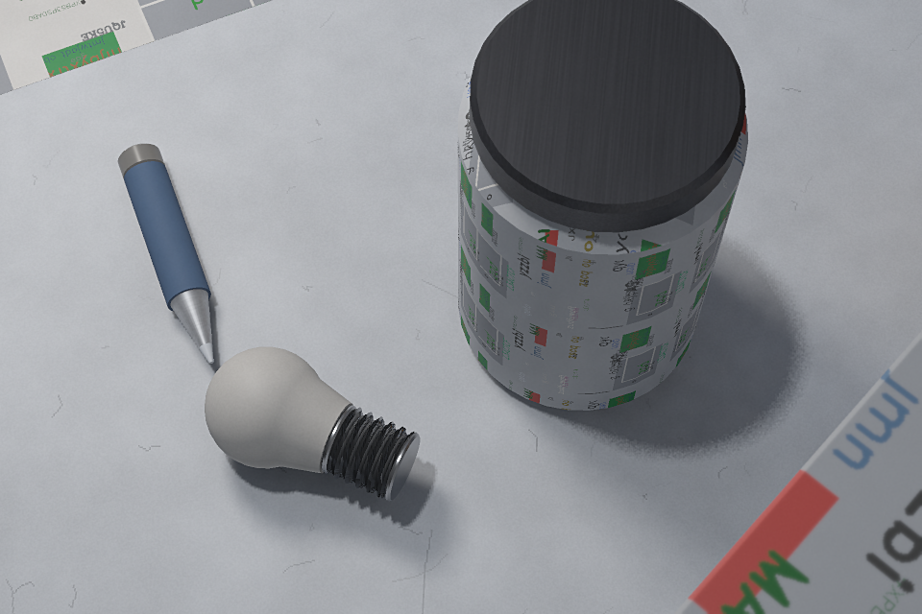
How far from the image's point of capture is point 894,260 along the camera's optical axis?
61.9cm

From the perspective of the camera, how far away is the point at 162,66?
0.66 meters

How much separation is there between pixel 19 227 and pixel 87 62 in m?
0.08

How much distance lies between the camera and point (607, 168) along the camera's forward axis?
469mm

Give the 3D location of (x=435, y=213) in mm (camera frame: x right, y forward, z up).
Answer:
(-10, 628, 36)

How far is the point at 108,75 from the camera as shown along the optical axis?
655mm

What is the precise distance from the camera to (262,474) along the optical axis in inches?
22.88

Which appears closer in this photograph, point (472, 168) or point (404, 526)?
point (472, 168)

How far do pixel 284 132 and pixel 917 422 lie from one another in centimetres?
42.3

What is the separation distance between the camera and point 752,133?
0.64 m

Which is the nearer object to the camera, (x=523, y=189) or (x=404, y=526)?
(x=523, y=189)

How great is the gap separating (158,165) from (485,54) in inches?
7.16

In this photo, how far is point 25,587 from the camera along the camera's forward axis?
56.3 cm

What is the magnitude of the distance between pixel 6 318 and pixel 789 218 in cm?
29.5

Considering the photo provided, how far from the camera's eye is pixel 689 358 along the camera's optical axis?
601mm

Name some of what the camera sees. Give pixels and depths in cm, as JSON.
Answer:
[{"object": "bulb", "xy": [303, 423], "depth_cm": 55.2}]

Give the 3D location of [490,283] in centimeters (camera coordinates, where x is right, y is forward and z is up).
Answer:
(0.9, 53.0, 0.8)
